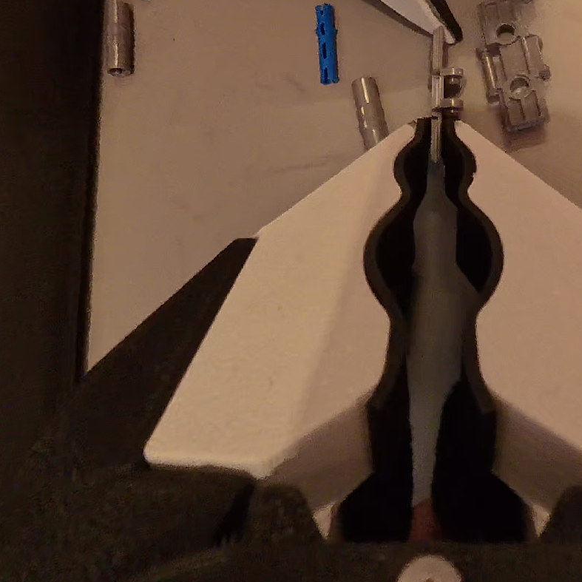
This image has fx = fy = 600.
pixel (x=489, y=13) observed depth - 5.8 inches
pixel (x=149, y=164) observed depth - 7.7 inches
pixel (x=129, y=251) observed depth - 7.8 inches
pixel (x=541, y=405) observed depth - 2.7 inches
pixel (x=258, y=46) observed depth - 7.1 inches
